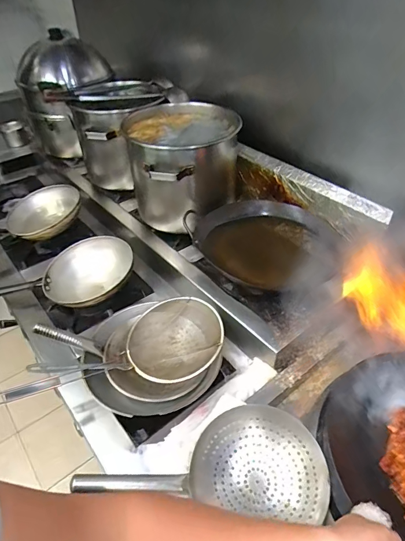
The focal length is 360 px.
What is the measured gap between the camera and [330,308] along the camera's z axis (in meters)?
0.900

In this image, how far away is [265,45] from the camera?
3.673 ft

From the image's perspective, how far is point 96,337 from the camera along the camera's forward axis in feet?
2.935

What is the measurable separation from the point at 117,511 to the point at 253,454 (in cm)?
45.1

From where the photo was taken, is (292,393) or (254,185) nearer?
(292,393)

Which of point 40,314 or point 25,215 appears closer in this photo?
point 40,314

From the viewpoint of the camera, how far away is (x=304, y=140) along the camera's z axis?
1.206 m

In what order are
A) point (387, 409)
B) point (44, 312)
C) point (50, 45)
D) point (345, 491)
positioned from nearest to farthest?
point (345, 491)
point (387, 409)
point (44, 312)
point (50, 45)

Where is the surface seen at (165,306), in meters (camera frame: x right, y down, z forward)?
(-0.098, 0.095, 0.955)

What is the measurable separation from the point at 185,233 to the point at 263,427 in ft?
1.931

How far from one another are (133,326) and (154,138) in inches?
22.60

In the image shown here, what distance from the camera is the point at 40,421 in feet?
5.032

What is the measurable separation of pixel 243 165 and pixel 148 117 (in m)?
0.338

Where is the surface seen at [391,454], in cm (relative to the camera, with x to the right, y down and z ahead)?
(34.3, 33.4, 65.9)

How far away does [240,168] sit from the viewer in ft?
3.975

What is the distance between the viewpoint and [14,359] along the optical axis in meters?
1.690

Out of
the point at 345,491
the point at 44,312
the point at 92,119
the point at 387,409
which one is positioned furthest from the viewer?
the point at 92,119

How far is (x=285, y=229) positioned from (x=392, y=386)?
1.839 feet

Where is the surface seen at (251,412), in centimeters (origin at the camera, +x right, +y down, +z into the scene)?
(10.2, 29.1, 75.0)

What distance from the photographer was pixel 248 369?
883mm

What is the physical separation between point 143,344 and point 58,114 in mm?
1000

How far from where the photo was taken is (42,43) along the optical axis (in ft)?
4.588

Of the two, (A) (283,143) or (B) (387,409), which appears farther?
(A) (283,143)
